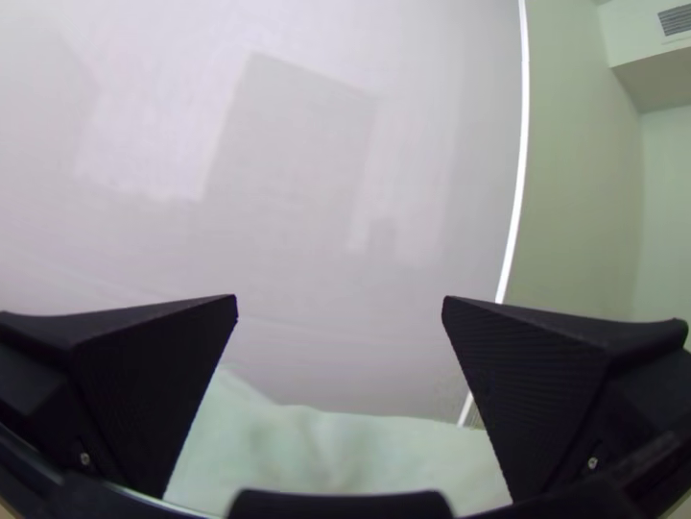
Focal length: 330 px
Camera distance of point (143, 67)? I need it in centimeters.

Estimated at 34.5 centimeters.

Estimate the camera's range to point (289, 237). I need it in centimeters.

It's about 45.9 centimeters away.

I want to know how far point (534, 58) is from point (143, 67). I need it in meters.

About 0.832 meters apart.

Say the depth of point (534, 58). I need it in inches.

23.6 inches from the camera.

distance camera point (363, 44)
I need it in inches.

18.2 inches.

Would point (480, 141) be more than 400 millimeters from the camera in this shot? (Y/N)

Y.

